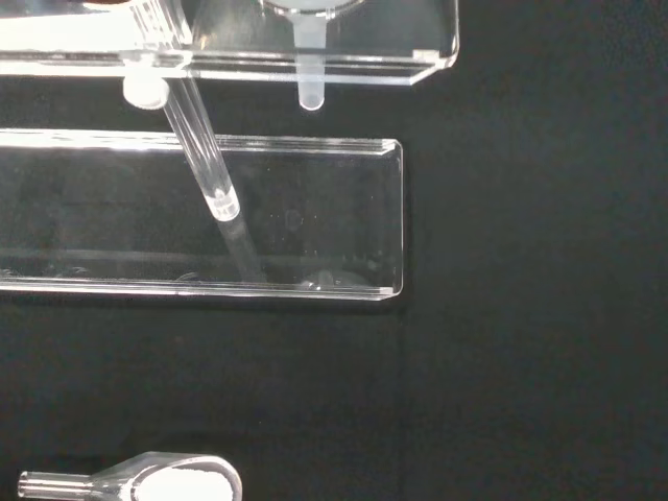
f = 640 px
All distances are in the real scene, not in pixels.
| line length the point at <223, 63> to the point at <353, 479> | 21.2 cm |
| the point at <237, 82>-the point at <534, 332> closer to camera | The point at <534, 332> |
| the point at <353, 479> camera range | 30.8 cm |
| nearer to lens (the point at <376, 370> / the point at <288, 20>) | The point at <288, 20> |
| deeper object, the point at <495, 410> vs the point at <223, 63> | The point at <495, 410> |
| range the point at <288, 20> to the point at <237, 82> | 22.4 cm |
